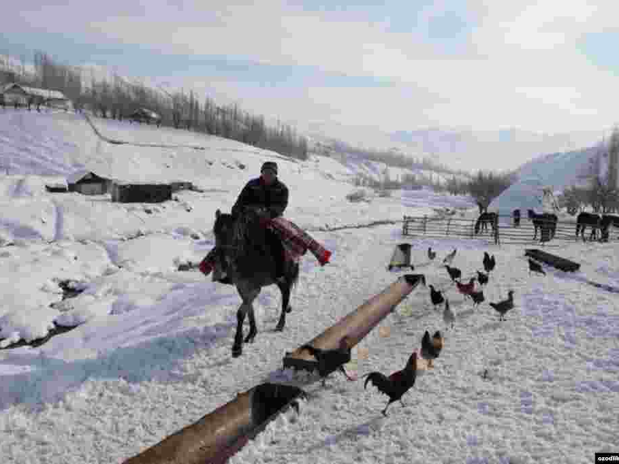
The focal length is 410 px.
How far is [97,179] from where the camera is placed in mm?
50834

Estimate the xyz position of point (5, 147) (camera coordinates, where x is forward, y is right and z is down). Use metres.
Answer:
(61.02, -45.27, -12.53)

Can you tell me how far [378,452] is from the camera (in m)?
4.92

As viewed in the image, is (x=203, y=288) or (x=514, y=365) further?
(x=203, y=288)

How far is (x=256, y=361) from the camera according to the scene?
7777mm

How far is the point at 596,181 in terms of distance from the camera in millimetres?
50285

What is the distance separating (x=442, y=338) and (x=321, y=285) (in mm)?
5375

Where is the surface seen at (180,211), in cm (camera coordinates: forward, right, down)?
(4140, -1307, -204)

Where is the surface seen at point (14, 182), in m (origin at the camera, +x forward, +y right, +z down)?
(44.68, -32.19, -5.38)

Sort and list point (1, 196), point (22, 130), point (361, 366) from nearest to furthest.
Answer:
1. point (361, 366)
2. point (1, 196)
3. point (22, 130)

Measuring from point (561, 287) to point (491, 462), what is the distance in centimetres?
814

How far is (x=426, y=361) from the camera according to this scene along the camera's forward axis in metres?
7.06

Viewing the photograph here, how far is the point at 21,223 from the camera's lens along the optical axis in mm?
28715

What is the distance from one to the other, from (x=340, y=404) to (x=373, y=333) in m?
3.17

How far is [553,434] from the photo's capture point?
4919mm

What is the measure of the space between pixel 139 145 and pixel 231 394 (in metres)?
78.4

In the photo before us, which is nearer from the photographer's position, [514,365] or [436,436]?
[436,436]

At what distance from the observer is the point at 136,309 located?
13.0m

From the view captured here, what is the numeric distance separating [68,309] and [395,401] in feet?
44.0

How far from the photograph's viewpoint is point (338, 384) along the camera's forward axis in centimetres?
669

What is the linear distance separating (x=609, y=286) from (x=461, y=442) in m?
9.15

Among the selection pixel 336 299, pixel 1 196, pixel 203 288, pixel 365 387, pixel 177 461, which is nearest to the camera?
pixel 177 461

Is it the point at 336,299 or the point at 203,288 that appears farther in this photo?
the point at 203,288
